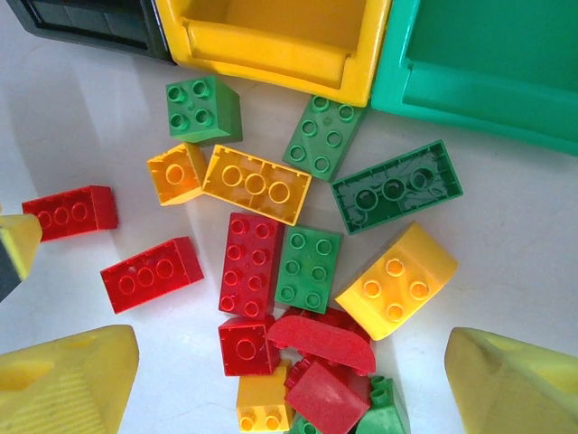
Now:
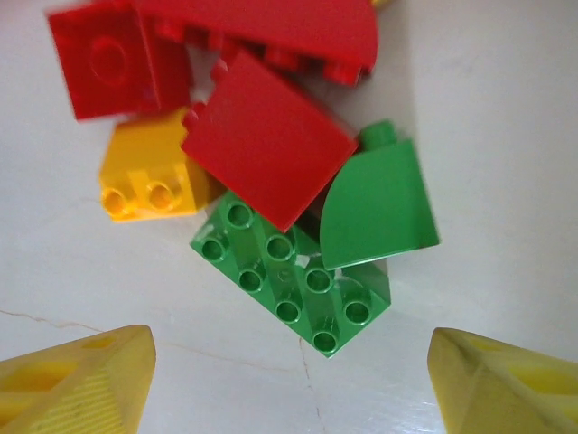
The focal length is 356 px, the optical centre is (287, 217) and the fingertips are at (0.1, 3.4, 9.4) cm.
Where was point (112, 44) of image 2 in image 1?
[248, 341]
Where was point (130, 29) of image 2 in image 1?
[257, 335]
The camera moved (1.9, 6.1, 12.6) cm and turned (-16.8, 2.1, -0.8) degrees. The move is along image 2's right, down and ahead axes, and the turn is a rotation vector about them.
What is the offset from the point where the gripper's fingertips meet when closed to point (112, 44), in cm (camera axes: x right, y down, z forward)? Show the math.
Match in image 1: (248, 341)
Lens distortion: small
Corrected for the turn = (248, 341) rotated by (16.8, -2.1, 0.8) degrees = (236, 232)
Shift in y = 232 - 44 = 188 px
Pixels from centre = 232 - 217 = 15 px
Depth = (focal length * move down - pixels from centre * move ahead) / shift = (356 * 6.1 - 15 * 12.6) / 188 = (2171.6 - 189) / 188 = 1982.6 / 188 = 10.5 cm
Right of the camera = (x - centre x) * depth / focal length = (112 - 287) * 10.5 / 356 = -5.2 cm
Down from the camera = (y - centre y) * depth / focal length = (44 - 217) * 10.5 / 356 = -5.1 cm
Offset = (right, down, depth) - fingertips = (-5.2, -5.1, 10.5) - (0.1, 3.4, 9.4) = (-5.3, -8.5, 1.1) cm
Between the fingers? no
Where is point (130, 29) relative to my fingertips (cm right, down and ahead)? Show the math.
Match in image 1: (257, 335)
Lens distortion: small
Corrected for the turn = (257, 335) rotated by (16.8, -2.1, 0.8) degrees = (245, 226)
Shift in y = 226 - 29 = 197 px
Pixels from centre = 226 - 217 = 9 px
Depth = (focal length * move down - pixels from centre * move ahead) / shift = (356 * 6.1 - 9 * 12.6) / 197 = (2171.6 - 113.4) / 197 = 2058.2 / 197 = 10.4 cm
Right of the camera = (x - centre x) * depth / focal length = (130 - 287) * 10.4 / 356 = -4.6 cm
Down from the camera = (y - centre y) * depth / focal length = (29 - 217) * 10.4 / 356 = -5.5 cm
Offset = (right, down, depth) - fingertips = (-4.6, -5.5, 10.4) - (0.1, 3.4, 9.4) = (-4.7, -8.9, 1.0) cm
Between the fingers? no
